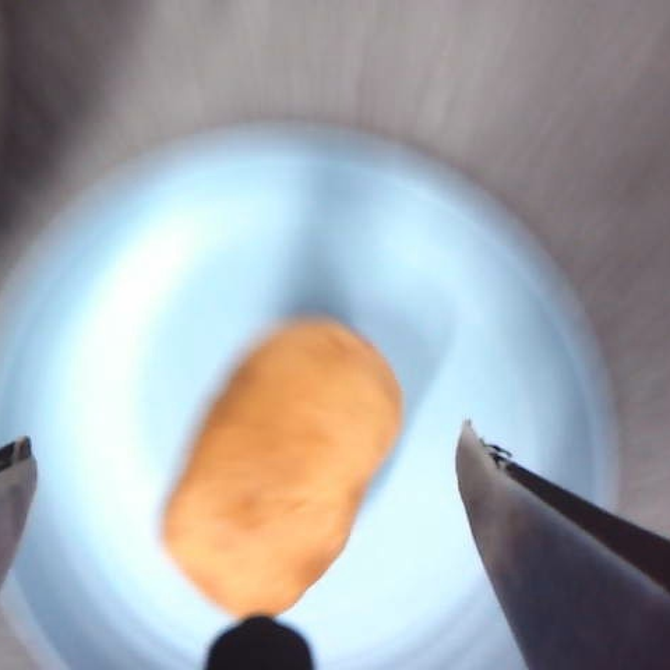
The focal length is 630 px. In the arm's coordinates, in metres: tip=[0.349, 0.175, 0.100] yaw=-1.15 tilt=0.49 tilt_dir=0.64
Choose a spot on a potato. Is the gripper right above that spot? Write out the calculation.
Potato: at (302, 426)
Where the gripper would land: (262, 444)
Gap right in the picture ≈ 0.010 m
Gap up in the picture ≈ 0.005 m
Picture right, in the arm's axes = (cos(yaw), sin(yaw)) = (cos(-1.15), sin(-1.15)) = (0.408, -0.913)
Picture up, in the arm's axes = (-sin(yaw), cos(yaw)) = (0.913, 0.408)
Move = gap right × picture right + gap up × picture up = 0.010 × (0.408, -0.913) + 0.005 × (0.913, 0.408) = (0.009, -0.007) m
Goal = tip + move = (0.349, 0.175) + (0.009, -0.007) = (0.358, 0.168) m
Distance to move = √(0.009² + (-0.007)²) = 0.011 m
Lined up (within 0.02 m)? 0.011 < 0.02, so yes
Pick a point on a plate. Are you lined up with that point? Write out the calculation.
Plate: at (231, 233)
Where the gripper would land: (262, 444)
Gap right in the picture ≈ -0.015 m
Gap up in the picture ≈ 0.069 m
Picture right, in the arm's axes = (cos(yaw), sin(yaw)) = (cos(-1.15), sin(-1.15)) = (0.408, -0.913)
Picture up, in the arm's axes = (-sin(yaw), cos(yaw)) = (0.913, 0.408)
Move = gap right × picture right + gap up × picture up = -0.015 × (0.408, -0.913) + 0.069 × (0.913, 0.408) = (0.057, 0.042) m
Goal = tip + move = (0.349, 0.175) + (0.057, 0.042) = (0.406, 0.217) m
Distance to move = √(0.057² + 0.042²) = 0.071 m
Lined up (within 0.02 m)? 0.071 ≥ 0.02, so no
